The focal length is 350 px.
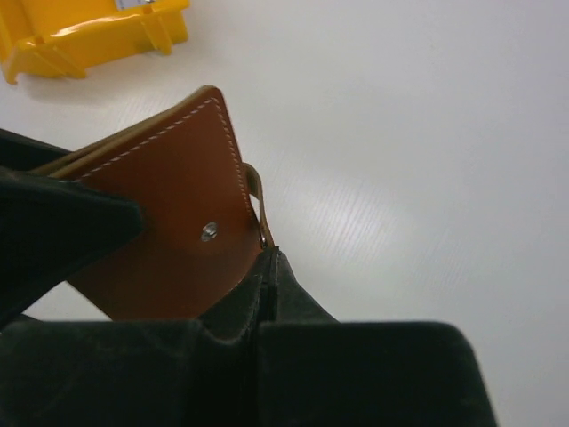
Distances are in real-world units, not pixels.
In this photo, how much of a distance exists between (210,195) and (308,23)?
1.084 ft

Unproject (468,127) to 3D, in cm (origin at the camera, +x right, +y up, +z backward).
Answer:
(21.4, 10.3, -40.6)

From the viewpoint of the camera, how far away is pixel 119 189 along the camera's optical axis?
100 mm

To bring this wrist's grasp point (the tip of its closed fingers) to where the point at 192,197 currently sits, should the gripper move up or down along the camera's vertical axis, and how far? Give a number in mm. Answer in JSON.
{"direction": "up", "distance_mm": 26}

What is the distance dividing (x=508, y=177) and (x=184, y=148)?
0.43 m

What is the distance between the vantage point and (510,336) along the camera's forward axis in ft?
1.36

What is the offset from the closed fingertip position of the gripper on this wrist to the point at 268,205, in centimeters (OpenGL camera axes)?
(-1.4, 3.0, -22.7)

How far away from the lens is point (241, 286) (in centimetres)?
10.5

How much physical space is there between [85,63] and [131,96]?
48 millimetres

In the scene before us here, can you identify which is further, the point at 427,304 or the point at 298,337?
the point at 427,304

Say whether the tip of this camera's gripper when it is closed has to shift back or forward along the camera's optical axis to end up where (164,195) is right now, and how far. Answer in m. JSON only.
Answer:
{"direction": "back", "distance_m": 0.037}

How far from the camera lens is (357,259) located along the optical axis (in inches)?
15.31

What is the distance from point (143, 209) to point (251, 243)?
0.06 metres

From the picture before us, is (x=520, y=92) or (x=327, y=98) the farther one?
(x=520, y=92)

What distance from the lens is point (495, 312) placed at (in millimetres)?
411

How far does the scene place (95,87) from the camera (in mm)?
352

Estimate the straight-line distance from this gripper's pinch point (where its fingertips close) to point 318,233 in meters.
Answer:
0.24

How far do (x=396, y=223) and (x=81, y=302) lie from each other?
13.61 inches

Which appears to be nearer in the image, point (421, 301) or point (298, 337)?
point (298, 337)

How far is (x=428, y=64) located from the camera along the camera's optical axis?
39.9 cm

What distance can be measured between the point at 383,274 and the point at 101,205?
1.135 ft

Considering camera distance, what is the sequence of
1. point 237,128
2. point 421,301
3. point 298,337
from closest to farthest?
point 298,337, point 237,128, point 421,301

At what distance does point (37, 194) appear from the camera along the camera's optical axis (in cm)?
7.9

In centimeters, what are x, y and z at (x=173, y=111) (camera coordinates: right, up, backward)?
(-3.3, 3.0, -10.1)

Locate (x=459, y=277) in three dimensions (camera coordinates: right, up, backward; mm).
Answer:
(201, -73, -405)

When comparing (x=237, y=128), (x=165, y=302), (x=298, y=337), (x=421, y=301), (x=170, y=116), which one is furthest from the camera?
(x=421, y=301)

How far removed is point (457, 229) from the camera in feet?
1.33
